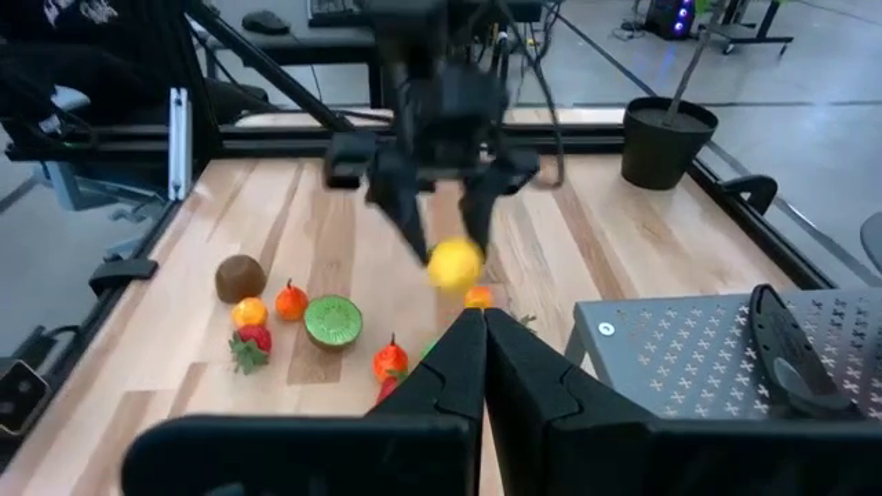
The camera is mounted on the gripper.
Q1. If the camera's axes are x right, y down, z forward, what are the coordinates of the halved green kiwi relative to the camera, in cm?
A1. (-9.7, 6.3, 39.5)

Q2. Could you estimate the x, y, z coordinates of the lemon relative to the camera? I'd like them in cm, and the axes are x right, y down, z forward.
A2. (1.0, 1.1, 32.6)

